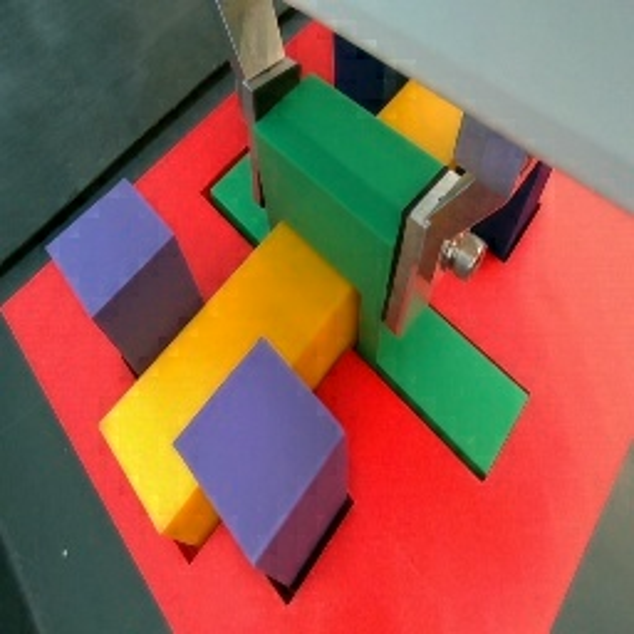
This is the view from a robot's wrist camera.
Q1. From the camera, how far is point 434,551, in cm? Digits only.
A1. 12.8

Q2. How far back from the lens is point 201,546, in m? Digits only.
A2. 0.141

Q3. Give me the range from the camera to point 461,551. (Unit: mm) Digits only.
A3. 127

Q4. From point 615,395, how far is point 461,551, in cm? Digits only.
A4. 7.4

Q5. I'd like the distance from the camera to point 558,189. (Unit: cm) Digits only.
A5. 18.1

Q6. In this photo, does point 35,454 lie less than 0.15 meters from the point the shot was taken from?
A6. No

